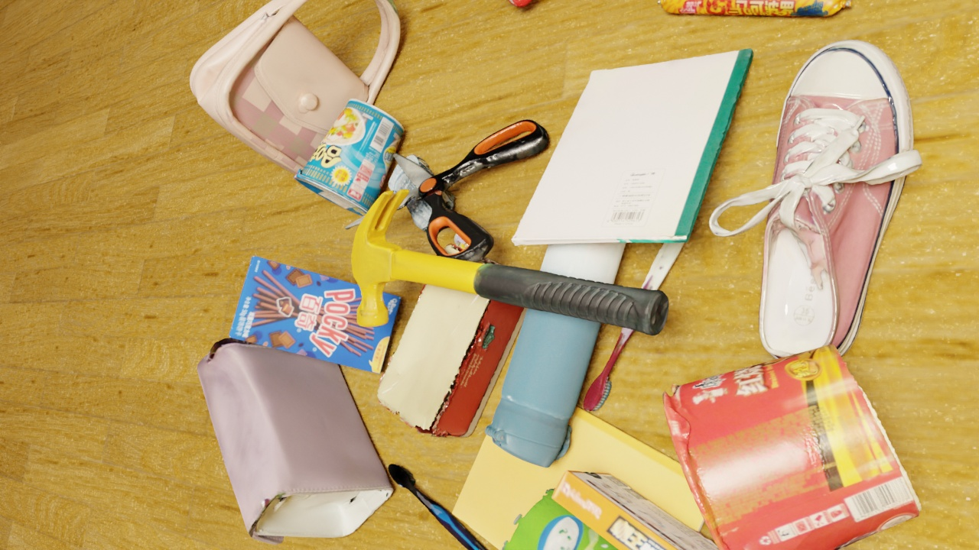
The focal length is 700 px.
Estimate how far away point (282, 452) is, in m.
0.658
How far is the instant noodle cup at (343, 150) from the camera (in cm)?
79.1
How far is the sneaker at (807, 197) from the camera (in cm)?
48.3
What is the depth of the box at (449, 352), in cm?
65.5
